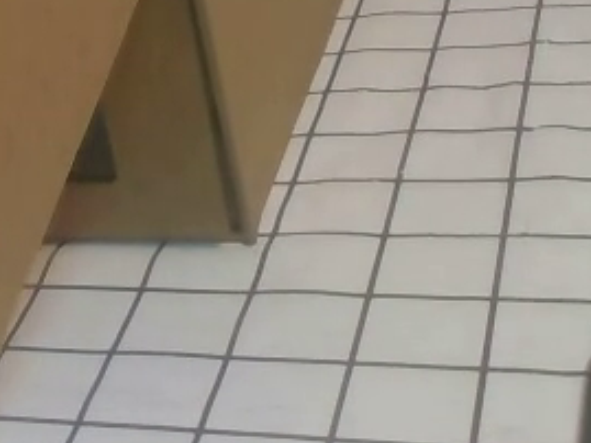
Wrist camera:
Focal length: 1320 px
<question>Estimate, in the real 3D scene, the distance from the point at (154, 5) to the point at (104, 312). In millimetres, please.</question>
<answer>Estimated: 133 millimetres.</answer>
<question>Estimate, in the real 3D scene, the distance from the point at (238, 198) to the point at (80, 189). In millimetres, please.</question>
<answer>Estimated: 69 millimetres.</answer>
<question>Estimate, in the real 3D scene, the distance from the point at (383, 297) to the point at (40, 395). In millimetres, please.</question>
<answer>Estimated: 138 millimetres.</answer>
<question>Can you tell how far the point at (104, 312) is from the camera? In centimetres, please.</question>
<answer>It's 53.9 centimetres away.</answer>
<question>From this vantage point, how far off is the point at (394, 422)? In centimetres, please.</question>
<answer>Approximately 46.5 centimetres.</answer>
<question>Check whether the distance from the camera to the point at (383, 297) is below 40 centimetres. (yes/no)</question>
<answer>no</answer>
